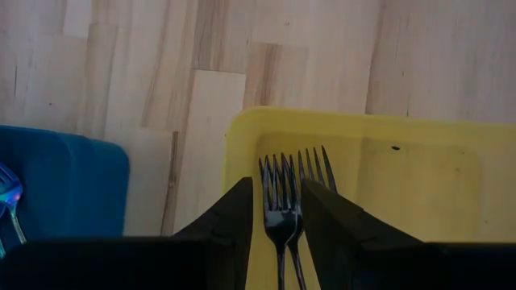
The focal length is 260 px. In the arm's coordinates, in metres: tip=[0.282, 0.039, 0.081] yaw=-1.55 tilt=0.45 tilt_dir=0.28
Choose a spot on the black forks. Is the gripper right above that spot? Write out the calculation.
Black forks: at (284, 200)
Where the gripper would land: (287, 182)
Gap right in the picture: about -0.002 m
Gap up in the picture: about -0.013 m
Picture right, in the arm's axes = (cos(yaw), sin(yaw)) = (cos(-1.55), sin(-1.55)) = (0.021, -1.000)
Picture up, in the arm's axes = (-sin(yaw), cos(yaw)) = (1.000, 0.021)
Move = gap right * picture right + gap up * picture up = -0.002 * (0.021, -1.000) + (-0.013) * (1.000, 0.021) = (-0.013, 0.002) m
Goal = tip + move = (0.282, 0.039) + (-0.013, 0.002) = (0.269, 0.041) m
Length of the move = sqrt((-0.013)^2 + 0.002^2) = 0.013 m
Lined up (within 0.02 m)? 0.013 < 0.02, so yes
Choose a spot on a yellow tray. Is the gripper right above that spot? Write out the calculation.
Yellow tray: at (419, 161)
Where the gripper would land: (287, 182)
Gap right in the picture: about 0.097 m
Gap up in the picture: about 0.016 m
Picture right, in the arm's axes = (cos(yaw), sin(yaw)) = (cos(-1.55), sin(-1.55)) = (0.021, -1.000)
Picture up, in the arm's axes = (-sin(yaw), cos(yaw)) = (1.000, 0.021)
Move = gap right * picture right + gap up * picture up = 0.097 * (0.021, -1.000) + 0.016 * (1.000, 0.021) = (0.018, -0.097) m
Goal = tip + move = (0.282, 0.039) + (0.018, -0.097) = (0.300, -0.058) m
Length of the move = sqrt(0.018^2 + (-0.097)^2) = 0.099 m
Lined up (within 0.02 m)? 0.099 >= 0.02, so no
